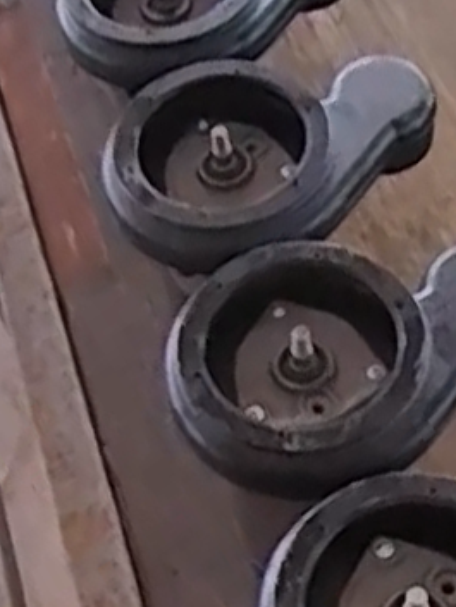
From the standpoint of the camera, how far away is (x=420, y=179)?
824 millimetres

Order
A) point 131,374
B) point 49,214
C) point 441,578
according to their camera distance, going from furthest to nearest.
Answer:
point 49,214 > point 131,374 > point 441,578

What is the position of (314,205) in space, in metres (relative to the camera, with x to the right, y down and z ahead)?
(0.042, -0.048, 0.563)

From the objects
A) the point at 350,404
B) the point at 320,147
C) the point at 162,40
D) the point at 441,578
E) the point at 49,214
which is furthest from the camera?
the point at 49,214

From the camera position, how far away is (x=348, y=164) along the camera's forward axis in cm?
57.0

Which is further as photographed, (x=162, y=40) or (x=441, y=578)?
(x=162, y=40)

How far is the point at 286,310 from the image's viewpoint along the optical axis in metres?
0.533

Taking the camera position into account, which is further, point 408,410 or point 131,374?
point 131,374

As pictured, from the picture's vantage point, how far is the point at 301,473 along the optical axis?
47.9 cm

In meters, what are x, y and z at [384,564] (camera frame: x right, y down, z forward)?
(0.064, 0.108, 0.466)

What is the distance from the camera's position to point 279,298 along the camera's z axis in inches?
21.00

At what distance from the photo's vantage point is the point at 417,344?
49.7cm

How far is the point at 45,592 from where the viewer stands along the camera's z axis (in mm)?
1654

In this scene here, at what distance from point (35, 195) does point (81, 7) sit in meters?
0.209

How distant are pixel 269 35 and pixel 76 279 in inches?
8.24

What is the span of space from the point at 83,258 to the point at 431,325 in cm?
32.4

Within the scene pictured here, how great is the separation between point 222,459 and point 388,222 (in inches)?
14.02

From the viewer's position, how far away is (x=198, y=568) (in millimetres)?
636

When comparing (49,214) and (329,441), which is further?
(49,214)

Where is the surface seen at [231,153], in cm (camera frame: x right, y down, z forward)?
(0.2, -7.7, 59.5)

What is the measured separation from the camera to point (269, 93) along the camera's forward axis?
599mm

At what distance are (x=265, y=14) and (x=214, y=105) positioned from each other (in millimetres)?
81
